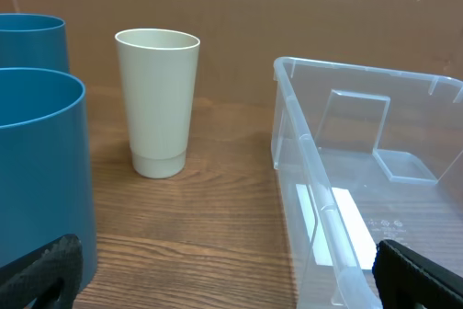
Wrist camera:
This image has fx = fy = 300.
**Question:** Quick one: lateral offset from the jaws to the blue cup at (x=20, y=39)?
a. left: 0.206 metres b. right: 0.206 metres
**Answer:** a.

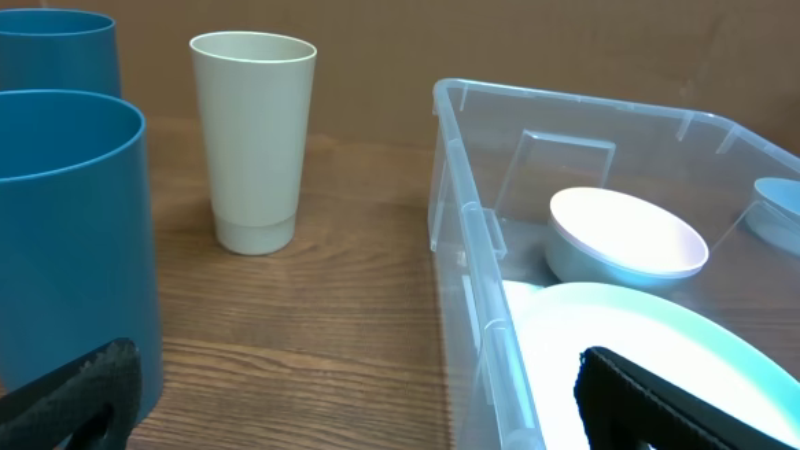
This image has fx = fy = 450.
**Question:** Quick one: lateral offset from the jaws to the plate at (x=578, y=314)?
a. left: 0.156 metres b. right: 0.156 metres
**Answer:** b.

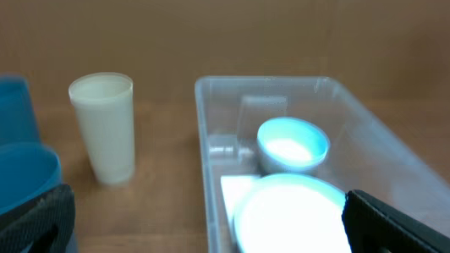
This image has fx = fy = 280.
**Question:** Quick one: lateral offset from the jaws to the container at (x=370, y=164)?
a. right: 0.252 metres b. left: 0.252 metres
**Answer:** a.

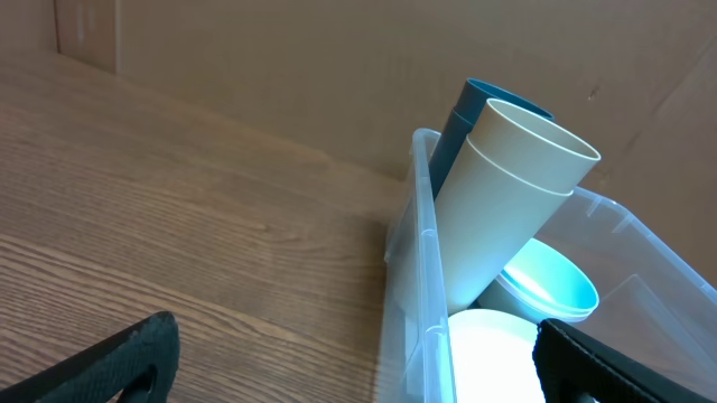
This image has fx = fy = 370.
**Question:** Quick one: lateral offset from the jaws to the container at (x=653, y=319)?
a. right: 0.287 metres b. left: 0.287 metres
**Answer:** a.

